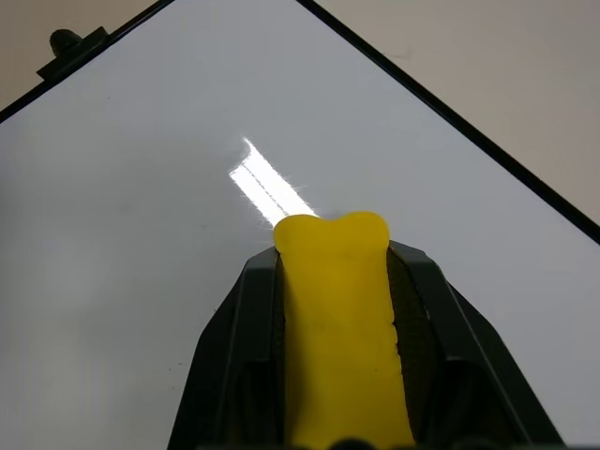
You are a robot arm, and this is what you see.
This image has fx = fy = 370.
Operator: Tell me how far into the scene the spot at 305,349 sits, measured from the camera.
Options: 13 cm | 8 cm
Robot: 8 cm
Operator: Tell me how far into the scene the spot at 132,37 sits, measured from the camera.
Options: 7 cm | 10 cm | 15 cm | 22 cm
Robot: 15 cm
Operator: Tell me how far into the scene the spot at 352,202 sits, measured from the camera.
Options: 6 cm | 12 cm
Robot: 12 cm
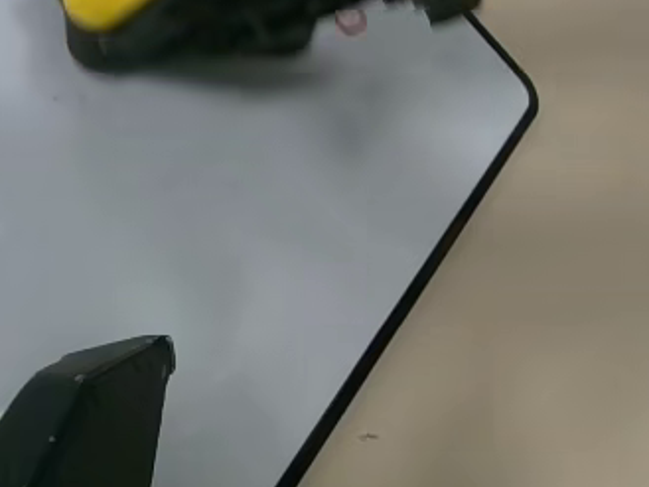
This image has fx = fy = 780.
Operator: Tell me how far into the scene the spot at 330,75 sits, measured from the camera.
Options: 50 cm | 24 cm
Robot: 24 cm
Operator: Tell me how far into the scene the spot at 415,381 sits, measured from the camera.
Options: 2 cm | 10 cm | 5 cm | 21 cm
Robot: 21 cm
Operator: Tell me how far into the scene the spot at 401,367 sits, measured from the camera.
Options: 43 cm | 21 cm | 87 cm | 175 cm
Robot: 21 cm
